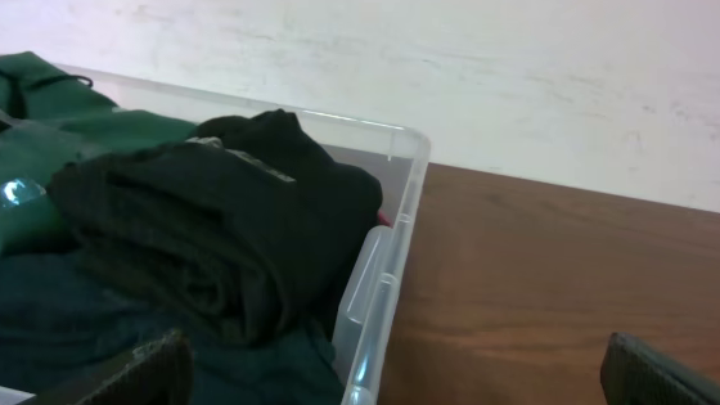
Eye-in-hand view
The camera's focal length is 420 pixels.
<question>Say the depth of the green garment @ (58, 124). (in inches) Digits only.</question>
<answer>9.8</answer>
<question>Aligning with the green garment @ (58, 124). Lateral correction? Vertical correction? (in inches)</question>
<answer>left 8.0, up 0.6</answer>
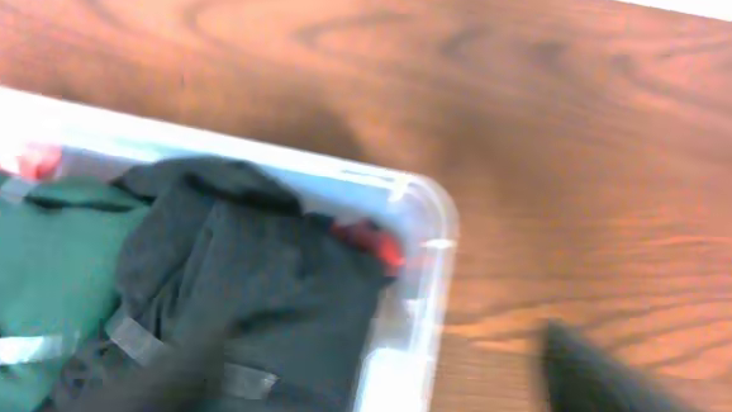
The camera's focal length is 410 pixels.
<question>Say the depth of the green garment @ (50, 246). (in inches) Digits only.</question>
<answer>7.9</answer>
